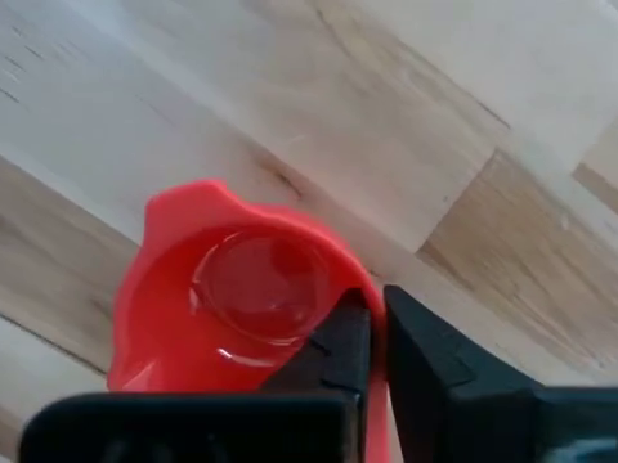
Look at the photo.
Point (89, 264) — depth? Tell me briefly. Roughly 12.5 cm.
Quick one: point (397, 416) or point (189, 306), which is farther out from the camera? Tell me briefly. Point (189, 306).
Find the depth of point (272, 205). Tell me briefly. Somewhere near 11.7 cm.
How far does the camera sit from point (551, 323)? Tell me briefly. 12.1 cm from the camera.
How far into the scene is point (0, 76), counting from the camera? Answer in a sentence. It's roughly 11.5 cm from the lens.
